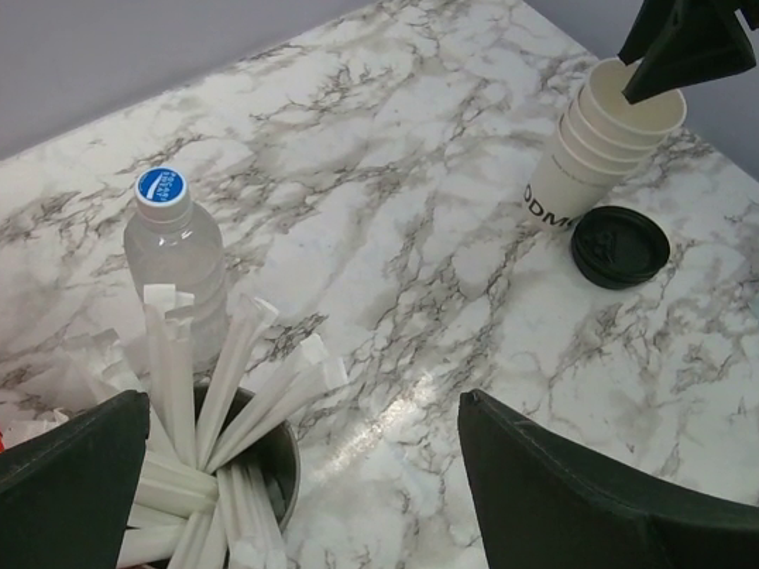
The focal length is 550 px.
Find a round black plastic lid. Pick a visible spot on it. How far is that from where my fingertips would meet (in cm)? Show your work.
Where the fingertips would meet: pixel (300, 401), depth ~ 14.9 cm
Round black plastic lid: pixel (620, 247), depth ~ 57.3 cm
Ahead = object depth - fingertip depth = 57.3 - 14.9 = 42.4 cm
Right of the fingertips ~ 31.6 cm
Down from the fingertips ~ -10.6 cm
Straight-line distance = sqrt(ahead**2 + right**2 + down**2) = sqrt(42.4**2 + 31.6**2 + (-10.6)**2) = 53.9 cm
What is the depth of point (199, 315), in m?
0.394
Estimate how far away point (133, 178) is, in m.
0.566
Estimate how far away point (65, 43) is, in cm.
51.2
